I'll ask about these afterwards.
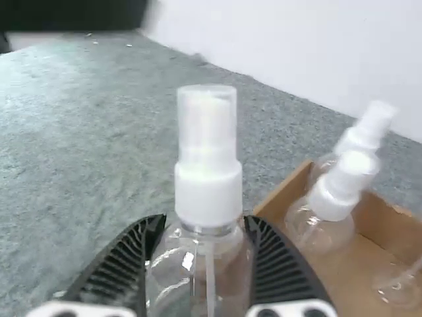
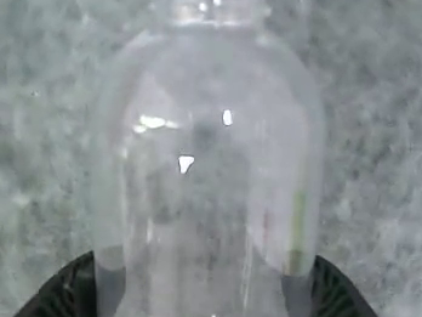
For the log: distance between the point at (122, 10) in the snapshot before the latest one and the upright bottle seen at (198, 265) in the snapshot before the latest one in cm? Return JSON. {"value_cm": 10.1}
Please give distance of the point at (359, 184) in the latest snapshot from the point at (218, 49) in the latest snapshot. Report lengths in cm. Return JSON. {"value_cm": 5.2}
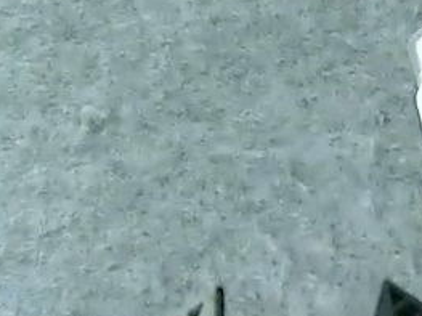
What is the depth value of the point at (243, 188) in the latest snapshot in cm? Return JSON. {"value_cm": 26.7}
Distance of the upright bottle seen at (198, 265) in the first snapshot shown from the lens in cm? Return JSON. {"value_cm": 9.7}
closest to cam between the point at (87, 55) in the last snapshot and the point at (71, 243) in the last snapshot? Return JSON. {"value": "point at (71, 243) in the last snapshot"}
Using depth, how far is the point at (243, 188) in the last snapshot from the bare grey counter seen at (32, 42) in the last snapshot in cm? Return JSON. {"value_cm": 13.4}
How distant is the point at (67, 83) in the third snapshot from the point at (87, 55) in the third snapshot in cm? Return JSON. {"value_cm": 1.7}
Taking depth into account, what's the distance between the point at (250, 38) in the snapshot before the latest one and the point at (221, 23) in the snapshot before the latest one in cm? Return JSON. {"value_cm": 0.8}
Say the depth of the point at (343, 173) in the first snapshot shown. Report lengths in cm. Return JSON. {"value_cm": 15.1}
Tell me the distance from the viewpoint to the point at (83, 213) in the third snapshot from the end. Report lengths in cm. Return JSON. {"value_cm": 30.0}
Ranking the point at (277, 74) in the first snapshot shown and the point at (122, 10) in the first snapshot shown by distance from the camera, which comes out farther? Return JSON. {"value": "point at (277, 74) in the first snapshot shown"}
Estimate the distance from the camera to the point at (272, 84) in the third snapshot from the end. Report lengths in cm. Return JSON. {"value_cm": 52.5}
